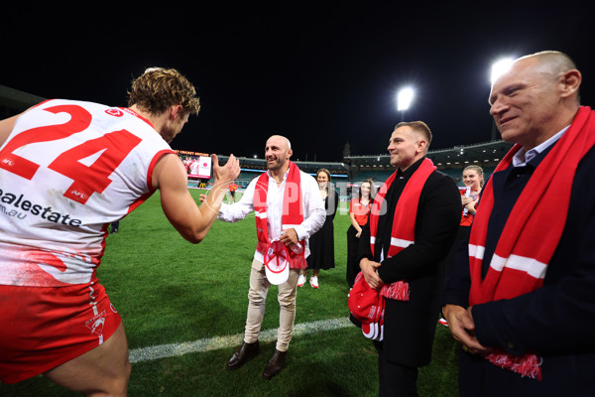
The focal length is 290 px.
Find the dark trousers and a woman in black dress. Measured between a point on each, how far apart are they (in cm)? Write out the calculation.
Dark trousers: at (352, 255), depth ~ 349.4 cm
Woman in black dress: at (323, 233), depth ~ 377.1 cm
Difference in the image plane ~ 39.2 cm
Depth difference = 377.1 - 349.4 = 27.7 cm
Total distance = sqrt(difference in the image plane**2 + depth difference**2) = sqrt(39.2**2 + 27.7**2) = 48.0 cm
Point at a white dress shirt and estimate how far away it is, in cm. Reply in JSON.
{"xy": [277, 208], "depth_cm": 225.9}
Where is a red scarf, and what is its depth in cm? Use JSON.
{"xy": [400, 221], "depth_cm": 160.7}
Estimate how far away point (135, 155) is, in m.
1.145
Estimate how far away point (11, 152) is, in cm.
107.5
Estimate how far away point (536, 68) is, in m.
1.109
